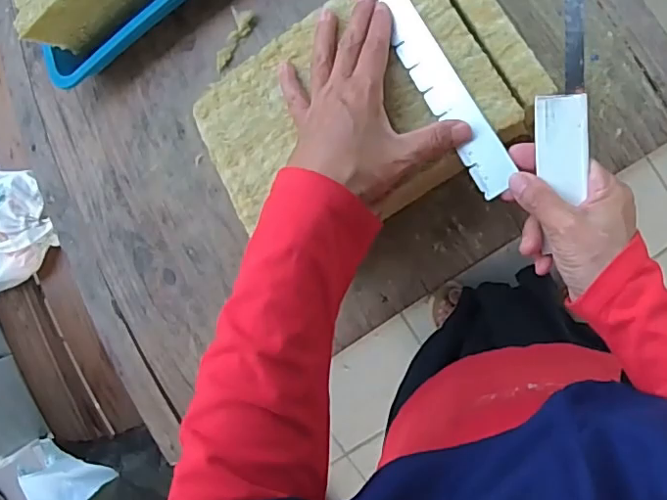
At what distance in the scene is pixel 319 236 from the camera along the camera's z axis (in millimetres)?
340

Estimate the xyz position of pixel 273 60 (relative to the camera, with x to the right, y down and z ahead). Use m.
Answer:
(-0.051, -0.136, 0.428)

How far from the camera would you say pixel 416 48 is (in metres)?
0.391

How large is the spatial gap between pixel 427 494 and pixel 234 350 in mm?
133

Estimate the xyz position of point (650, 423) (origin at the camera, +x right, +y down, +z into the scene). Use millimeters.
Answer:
(163, 94, 276)

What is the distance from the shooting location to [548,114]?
0.352m

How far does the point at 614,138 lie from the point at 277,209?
0.855 ft

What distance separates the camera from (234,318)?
0.336 m

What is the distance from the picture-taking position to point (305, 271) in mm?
338

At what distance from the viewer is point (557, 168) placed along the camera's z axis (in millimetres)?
356

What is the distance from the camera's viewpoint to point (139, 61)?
55.7cm

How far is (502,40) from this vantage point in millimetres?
373

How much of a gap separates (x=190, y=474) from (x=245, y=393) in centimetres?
5.5

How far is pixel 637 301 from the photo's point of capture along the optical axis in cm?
31.4

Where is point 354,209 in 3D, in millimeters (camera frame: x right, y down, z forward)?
(12, -23, 358)
